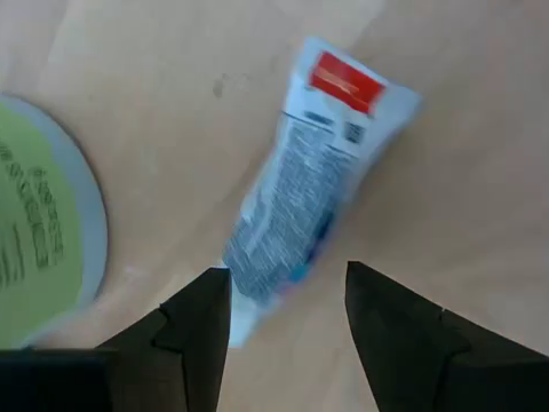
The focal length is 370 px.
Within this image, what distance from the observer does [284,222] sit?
108 millimetres

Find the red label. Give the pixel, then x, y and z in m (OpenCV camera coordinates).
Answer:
[345, 82], at (0.018, -0.031, 0.094)

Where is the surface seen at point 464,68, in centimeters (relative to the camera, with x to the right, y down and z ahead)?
(5.0, -3.6, 10.0)

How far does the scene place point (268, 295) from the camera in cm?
11.6

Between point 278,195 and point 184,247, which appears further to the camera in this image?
point 184,247

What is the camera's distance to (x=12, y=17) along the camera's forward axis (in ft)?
0.470

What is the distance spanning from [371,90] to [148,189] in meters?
0.093

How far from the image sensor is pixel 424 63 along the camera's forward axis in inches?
4.06

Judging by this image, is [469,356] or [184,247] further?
[184,247]

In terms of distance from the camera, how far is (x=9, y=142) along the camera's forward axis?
4.95 inches

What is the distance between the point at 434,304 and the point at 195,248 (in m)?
0.095

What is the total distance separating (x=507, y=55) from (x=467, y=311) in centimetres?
7.5

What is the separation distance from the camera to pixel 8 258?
11.2 centimetres

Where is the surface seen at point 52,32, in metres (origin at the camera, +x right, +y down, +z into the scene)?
(-0.087, -0.068, 0.139)

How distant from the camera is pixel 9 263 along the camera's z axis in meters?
0.112

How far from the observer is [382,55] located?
0.106 metres
